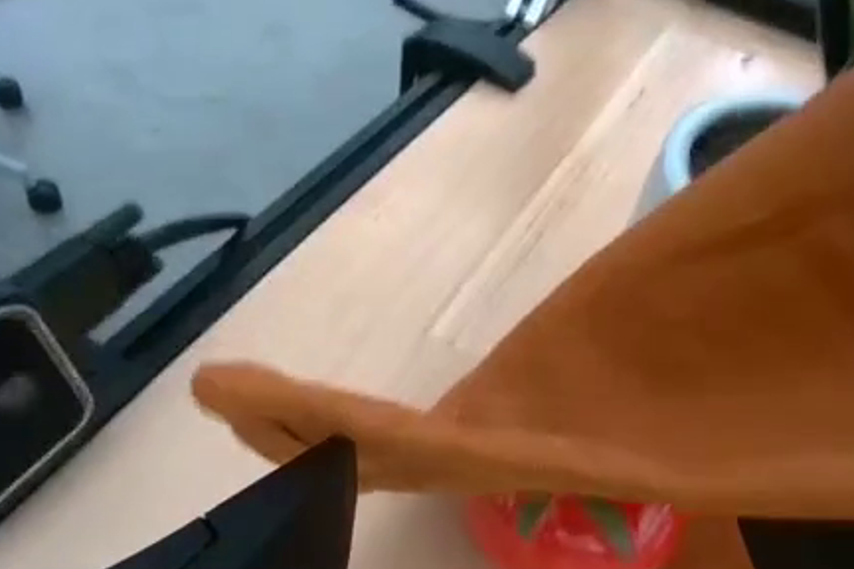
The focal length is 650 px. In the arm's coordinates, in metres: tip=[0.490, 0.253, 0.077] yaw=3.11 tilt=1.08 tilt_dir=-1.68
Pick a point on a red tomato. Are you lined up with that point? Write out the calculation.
Red tomato: pixel (566, 562)
Going straight down, the gripper lands at: (540, 467)
Error right in the picture ≈ 0.014 m
Error up in the picture ≈ 0.000 m
Picture right, in the arm's axes = (cos(yaw), sin(yaw)) = (cos(3.11), sin(3.11)) = (-1.000, 0.032)
Picture up, in the arm's axes = (-sin(yaw), cos(yaw)) = (-0.032, -1.000)
Move = error right * picture right + error up * picture up = 0.014 * (-1.000, 0.032) + 0.000 * (-0.032, -1.000) = (-0.014, 0.000) m
Goal = tip + move = (0.490, 0.253) + (-0.014, 0.000) = (0.476, 0.253) m
Length of the move = sqrt((-0.014)^2 + 0.000^2) = 0.014 m
Lined up (within 0.02 m)? 0.014 < 0.02, so yes
